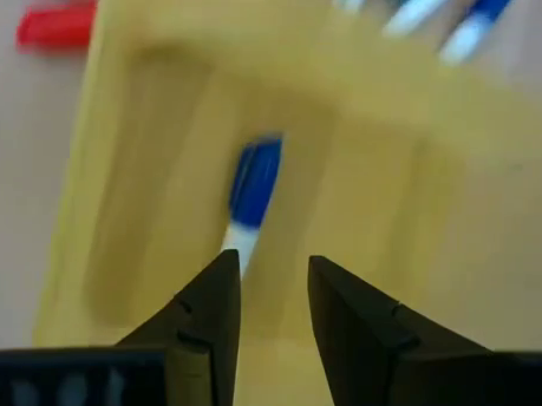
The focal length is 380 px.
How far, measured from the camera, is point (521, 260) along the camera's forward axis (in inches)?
9.28

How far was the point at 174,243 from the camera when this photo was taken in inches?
5.86

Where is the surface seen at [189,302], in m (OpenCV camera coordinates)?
(-0.016, 0.019, 0.073)

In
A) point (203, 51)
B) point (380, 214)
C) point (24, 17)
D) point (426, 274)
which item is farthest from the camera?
point (426, 274)

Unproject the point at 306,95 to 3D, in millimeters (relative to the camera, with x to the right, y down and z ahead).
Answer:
(14, -45, 159)

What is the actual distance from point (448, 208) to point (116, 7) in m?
0.177

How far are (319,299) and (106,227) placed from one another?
0.282 ft

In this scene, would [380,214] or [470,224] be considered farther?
[470,224]

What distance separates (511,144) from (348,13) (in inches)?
4.70

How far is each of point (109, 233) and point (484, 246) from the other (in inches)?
7.77

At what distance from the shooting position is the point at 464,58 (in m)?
0.188

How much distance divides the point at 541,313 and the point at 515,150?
4.51 inches

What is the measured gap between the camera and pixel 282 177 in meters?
0.162

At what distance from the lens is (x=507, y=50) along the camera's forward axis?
0.647 ft

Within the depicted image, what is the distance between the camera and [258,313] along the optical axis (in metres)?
0.170

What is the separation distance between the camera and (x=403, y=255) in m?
0.198

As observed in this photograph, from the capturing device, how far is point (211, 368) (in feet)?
0.201

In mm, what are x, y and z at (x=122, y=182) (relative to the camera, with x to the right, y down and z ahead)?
(-55, -8, 137)

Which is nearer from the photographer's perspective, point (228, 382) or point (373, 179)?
point (228, 382)

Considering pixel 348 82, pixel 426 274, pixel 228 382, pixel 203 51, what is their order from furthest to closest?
pixel 426 274 > pixel 348 82 > pixel 203 51 > pixel 228 382

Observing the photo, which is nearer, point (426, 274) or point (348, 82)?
point (348, 82)

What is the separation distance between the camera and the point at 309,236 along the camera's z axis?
173 millimetres

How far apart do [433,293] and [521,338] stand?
0.090 metres
